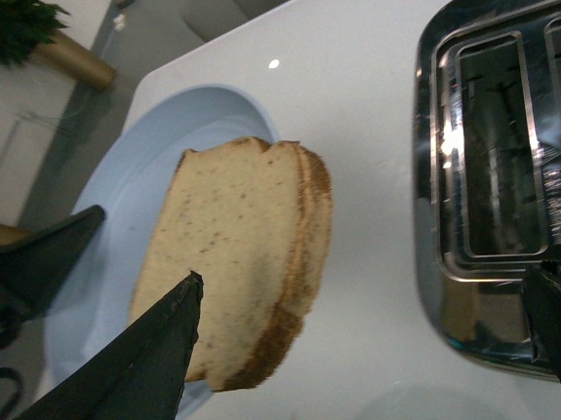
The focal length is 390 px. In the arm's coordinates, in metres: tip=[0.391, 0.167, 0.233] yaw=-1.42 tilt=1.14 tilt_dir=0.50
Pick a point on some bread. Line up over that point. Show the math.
Bread: pixel (243, 245)
Spot straight below the gripper: (482, 336)
Gap right in the picture ~ -0.061 m
Gap up in the picture ~ 0.029 m
Picture right, in the arm's axes = (cos(yaw), sin(yaw)) = (cos(-1.42), sin(-1.42)) = (0.150, -0.989)
Picture up, in the arm's axes = (-sin(yaw), cos(yaw)) = (0.989, 0.150)
Move = gap right * picture right + gap up * picture up = -0.061 * (0.150, -0.989) + 0.029 * (0.989, 0.150) = (0.020, 0.065) m
New position = tip + move = (0.391, 0.167) + (0.020, 0.065) = (0.411, 0.232) m
Length of the move = sqrt(0.020**2 + 0.065**2) = 0.068 m
Already lined up (within 0.02 m)? 0.068 >= 0.02, so no
